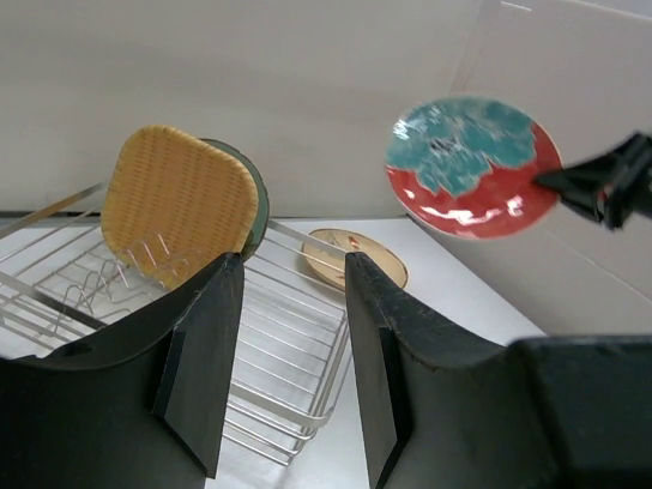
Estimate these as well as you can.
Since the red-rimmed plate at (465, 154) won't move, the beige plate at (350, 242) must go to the right in the image to meet it.
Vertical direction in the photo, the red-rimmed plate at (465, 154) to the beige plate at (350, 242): down.
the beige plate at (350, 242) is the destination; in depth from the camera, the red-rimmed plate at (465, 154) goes farther
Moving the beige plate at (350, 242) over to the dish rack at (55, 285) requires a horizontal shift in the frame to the left.
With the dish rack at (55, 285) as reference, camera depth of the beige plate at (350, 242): farther.
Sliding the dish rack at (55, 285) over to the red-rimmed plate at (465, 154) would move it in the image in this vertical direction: up.
